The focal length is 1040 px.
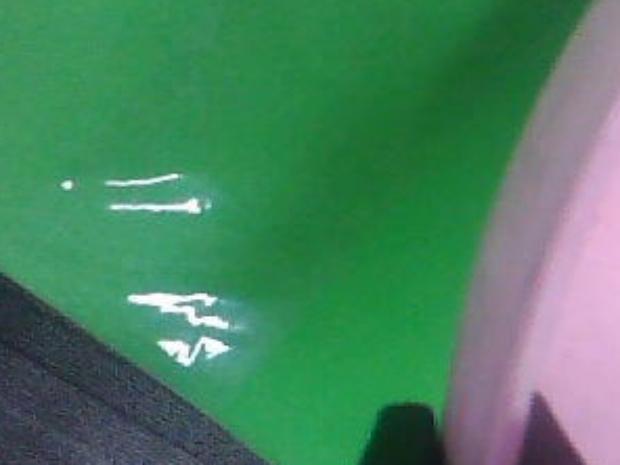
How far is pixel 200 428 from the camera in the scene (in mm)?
1096

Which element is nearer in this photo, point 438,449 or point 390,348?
point 438,449

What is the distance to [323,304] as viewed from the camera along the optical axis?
0.226m

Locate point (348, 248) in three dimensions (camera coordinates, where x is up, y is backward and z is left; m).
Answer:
(-0.003, -0.223, -0.008)

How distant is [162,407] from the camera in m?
1.083

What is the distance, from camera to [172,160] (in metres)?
0.212

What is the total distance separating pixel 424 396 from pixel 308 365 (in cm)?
2.8

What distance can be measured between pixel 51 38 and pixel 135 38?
0.015 m

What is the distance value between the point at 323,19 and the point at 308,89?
14 mm

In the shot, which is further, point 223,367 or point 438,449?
point 223,367

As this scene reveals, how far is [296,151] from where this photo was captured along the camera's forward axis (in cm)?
21.6

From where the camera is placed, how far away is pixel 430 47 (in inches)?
8.44

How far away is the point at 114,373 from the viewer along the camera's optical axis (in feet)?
3.492

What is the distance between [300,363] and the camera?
0.748 ft

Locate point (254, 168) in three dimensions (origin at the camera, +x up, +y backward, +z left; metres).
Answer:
(0.013, -0.215, 0.011)

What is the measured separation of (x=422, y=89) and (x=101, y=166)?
0.216 ft

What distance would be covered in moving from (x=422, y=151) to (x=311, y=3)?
39mm

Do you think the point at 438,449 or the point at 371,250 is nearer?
the point at 438,449

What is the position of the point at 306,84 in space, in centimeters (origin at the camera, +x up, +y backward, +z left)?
(3.0, -21.2, 0.1)

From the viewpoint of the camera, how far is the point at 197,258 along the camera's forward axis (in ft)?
0.717

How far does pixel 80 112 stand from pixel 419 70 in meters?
0.067
